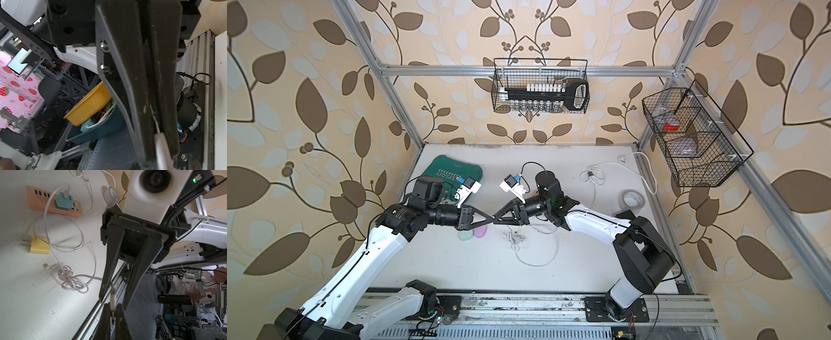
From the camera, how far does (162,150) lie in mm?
97

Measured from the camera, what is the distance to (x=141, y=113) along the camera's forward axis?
0.336ft

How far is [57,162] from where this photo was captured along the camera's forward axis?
3.279ft

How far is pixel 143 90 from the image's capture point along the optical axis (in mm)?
104

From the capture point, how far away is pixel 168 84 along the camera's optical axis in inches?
4.15

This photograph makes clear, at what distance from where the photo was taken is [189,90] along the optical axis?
47.2 cm

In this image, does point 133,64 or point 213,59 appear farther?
point 213,59

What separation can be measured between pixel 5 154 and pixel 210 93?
92.1cm

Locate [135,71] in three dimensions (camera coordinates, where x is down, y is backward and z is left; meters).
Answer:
(-0.007, -0.106, -0.013)

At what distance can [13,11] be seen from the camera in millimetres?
332

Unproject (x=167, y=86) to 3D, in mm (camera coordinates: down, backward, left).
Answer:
(1, -105, -30)

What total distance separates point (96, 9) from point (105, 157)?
2.105ft

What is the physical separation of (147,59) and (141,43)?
0.01 meters

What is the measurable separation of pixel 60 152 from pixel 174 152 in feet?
3.23

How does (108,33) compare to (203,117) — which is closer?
(108,33)

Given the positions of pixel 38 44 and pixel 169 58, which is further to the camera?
pixel 38 44

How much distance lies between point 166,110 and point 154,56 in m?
0.03

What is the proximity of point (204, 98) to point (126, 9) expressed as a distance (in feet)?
1.26

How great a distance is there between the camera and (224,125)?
0.35 meters

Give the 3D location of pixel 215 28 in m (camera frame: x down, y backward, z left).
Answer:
(-0.171, -0.572, -0.329)

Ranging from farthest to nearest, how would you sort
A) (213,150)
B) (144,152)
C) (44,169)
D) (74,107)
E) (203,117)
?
(44,169), (74,107), (203,117), (213,150), (144,152)

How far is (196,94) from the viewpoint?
45.0 cm

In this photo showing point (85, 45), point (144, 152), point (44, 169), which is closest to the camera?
point (144, 152)
